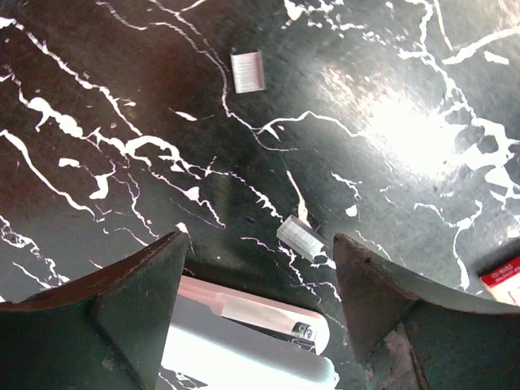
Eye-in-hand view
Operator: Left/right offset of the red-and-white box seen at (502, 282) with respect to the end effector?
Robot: 125 millimeters to the right
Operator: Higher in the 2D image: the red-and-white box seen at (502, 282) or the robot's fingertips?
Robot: the robot's fingertips
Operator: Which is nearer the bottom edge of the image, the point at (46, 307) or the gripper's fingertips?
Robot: the point at (46, 307)
